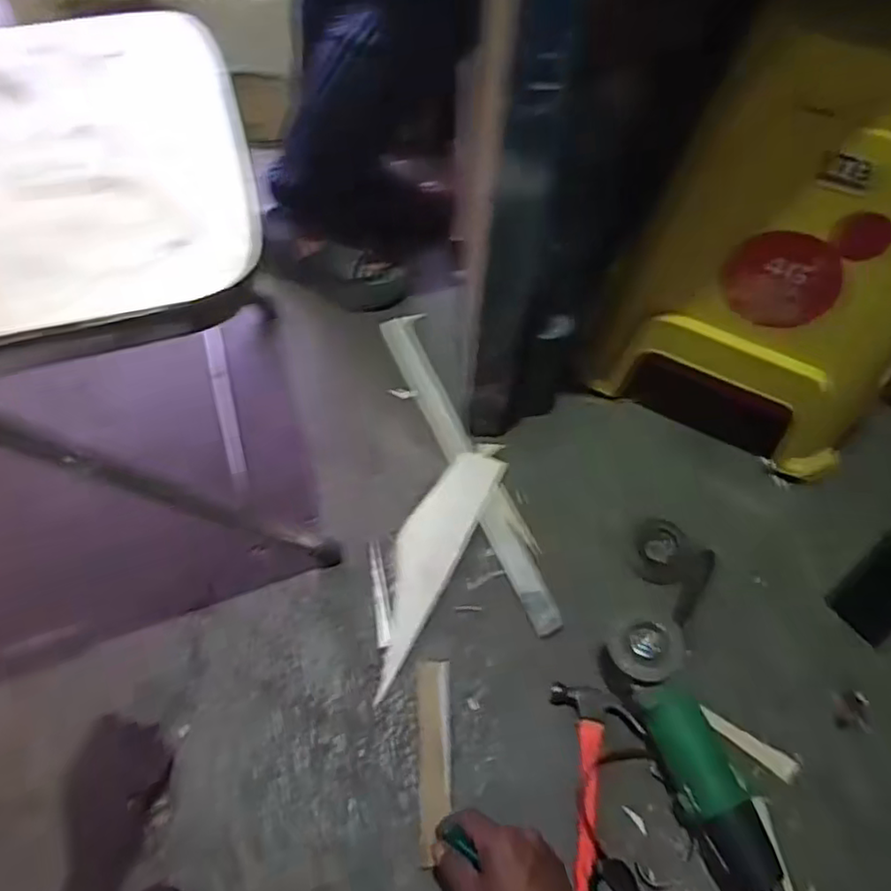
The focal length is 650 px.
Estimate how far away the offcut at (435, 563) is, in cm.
78.1
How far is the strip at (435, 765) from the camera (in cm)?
67.5
